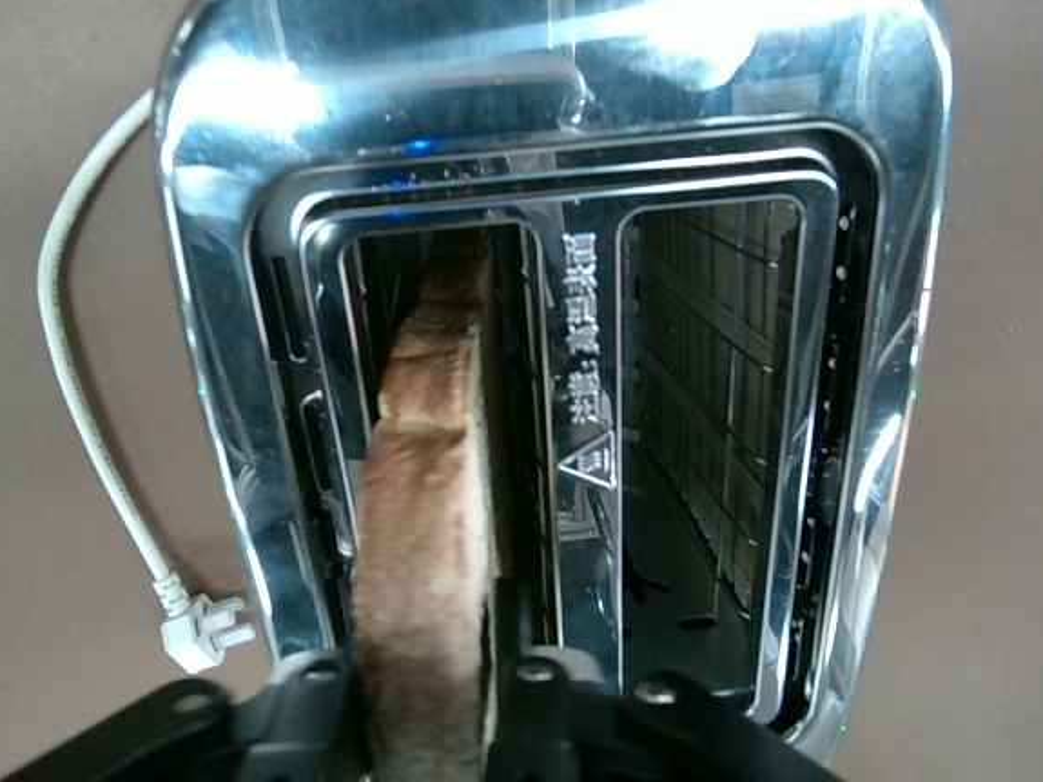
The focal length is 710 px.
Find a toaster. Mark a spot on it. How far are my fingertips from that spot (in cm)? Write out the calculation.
Where the fingertips would meet: at (449, 620), depth ≈ 16.4 cm
Toaster: at (682, 109), depth ≈ 12.0 cm
Ahead = object depth - fingertip depth = 12.0 - 16.4 = -4.4 cm
Right of the fingertips ≈ 4.3 cm
Down from the fingertips ≈ -10.4 cm
Distance = sqrt(ahead^2 + right^2 + down^2) = sqrt((-4.4)^2 + 4.3^2 + (-10.4)^2) = 12.1 cm
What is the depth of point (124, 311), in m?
0.31
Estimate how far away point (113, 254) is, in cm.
30.0
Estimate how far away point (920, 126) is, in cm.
12.8
